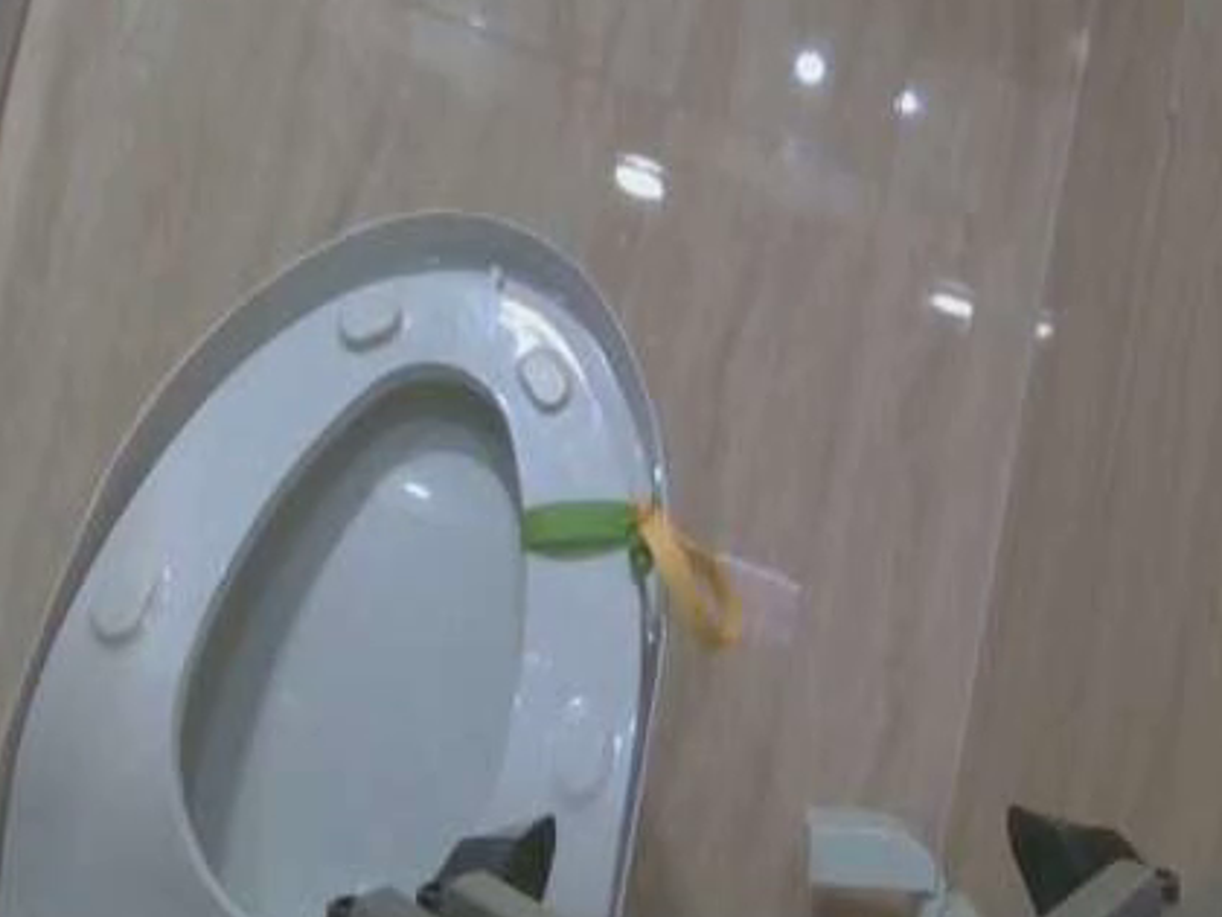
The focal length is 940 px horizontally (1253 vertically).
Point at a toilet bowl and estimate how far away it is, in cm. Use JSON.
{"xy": [312, 671], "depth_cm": 64.1}
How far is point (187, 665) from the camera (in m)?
0.587
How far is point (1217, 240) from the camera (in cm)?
60.4
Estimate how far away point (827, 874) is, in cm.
77.0
